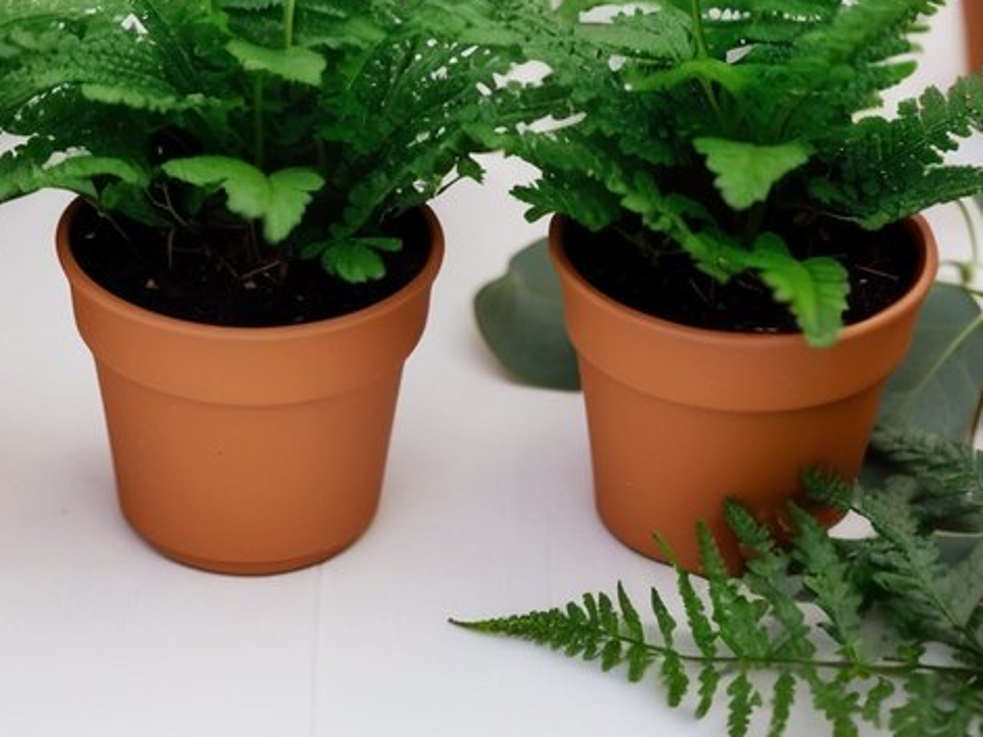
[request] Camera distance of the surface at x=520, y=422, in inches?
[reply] 48.0 inches
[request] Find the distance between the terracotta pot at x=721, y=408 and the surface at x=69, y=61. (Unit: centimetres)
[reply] 19.8 centimetres
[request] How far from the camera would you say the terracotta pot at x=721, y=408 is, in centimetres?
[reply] 114.6 centimetres
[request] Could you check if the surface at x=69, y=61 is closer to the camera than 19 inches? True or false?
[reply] false
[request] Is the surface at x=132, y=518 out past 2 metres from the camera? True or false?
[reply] false
